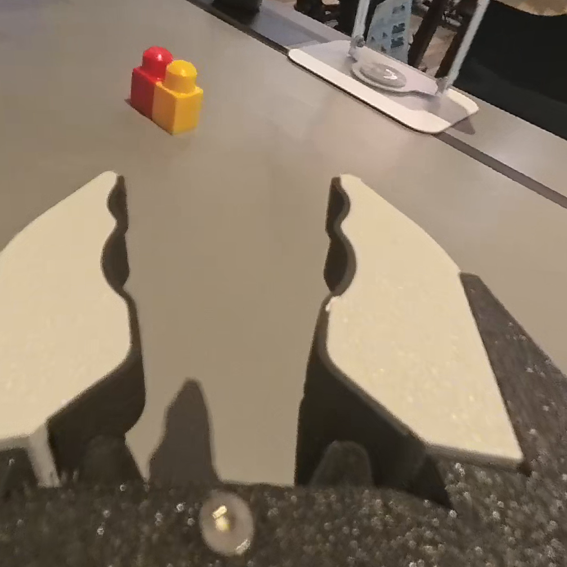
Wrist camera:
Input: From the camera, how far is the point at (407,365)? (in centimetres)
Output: 8 centimetres
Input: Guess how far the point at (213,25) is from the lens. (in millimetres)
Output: 585 millimetres
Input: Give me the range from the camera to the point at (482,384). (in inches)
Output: 3 inches
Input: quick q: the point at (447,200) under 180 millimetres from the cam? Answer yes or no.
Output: No
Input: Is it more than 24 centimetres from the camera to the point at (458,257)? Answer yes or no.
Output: Yes
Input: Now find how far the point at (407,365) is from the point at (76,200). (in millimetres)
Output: 81 millimetres
